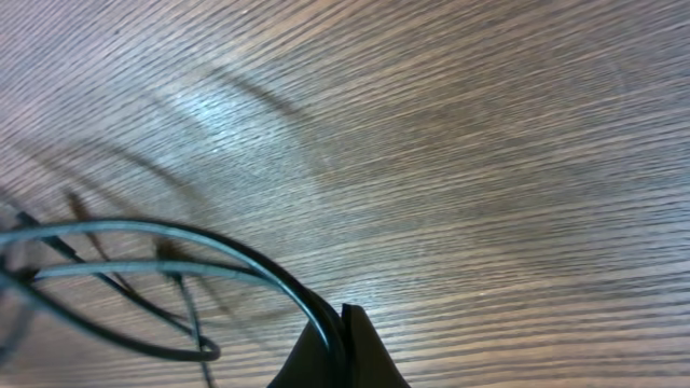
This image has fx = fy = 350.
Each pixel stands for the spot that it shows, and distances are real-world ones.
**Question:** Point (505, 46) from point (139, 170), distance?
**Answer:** Around 6.9in

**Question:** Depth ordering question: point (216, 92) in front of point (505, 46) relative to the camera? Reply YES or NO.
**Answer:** NO

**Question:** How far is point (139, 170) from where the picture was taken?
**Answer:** Around 7.1in

